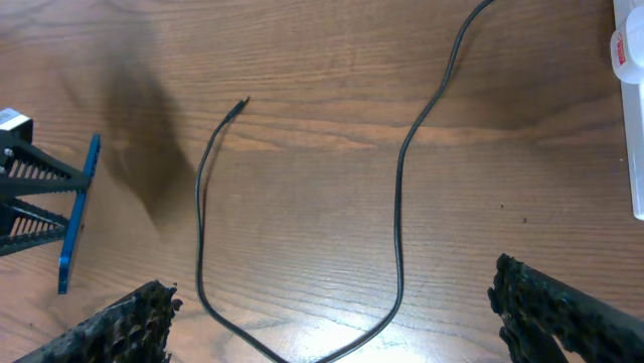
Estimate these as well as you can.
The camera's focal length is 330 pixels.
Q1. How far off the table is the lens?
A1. It's 0.317 m up.

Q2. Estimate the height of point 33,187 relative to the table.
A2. Its height is 0.144 m.

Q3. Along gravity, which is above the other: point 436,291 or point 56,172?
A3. Point 56,172 is higher.

